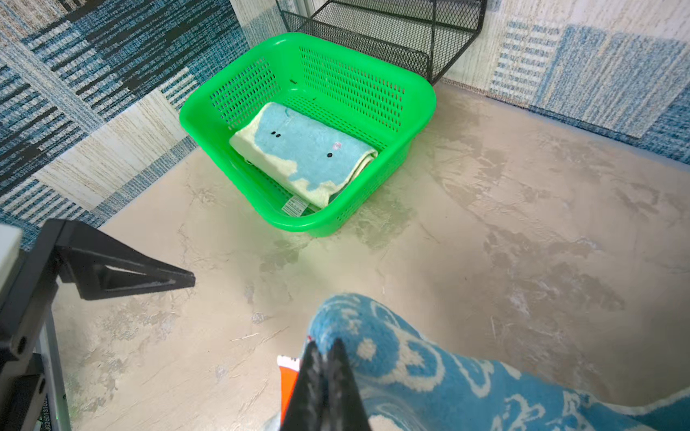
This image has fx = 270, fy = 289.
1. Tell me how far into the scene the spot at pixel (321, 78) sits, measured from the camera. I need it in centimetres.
Depth: 49.5 centimetres.
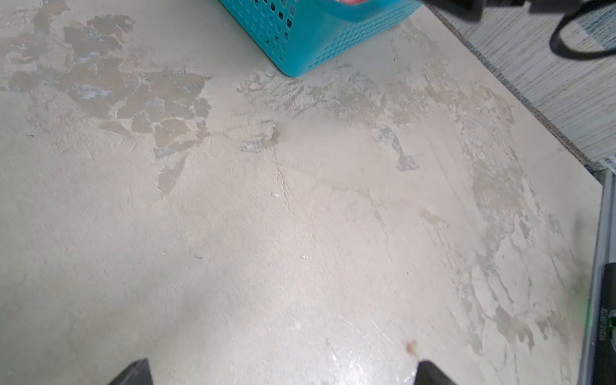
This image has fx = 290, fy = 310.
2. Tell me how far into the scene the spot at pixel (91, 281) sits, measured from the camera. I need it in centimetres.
Depth: 17.2 centimetres.
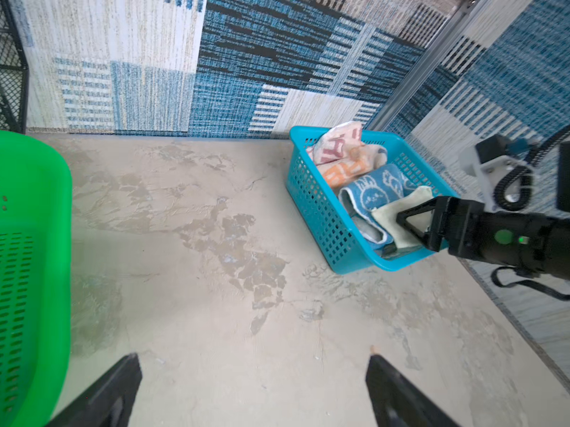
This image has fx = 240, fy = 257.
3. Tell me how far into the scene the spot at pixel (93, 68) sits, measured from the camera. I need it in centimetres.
Depth: 31.0 centimetres.
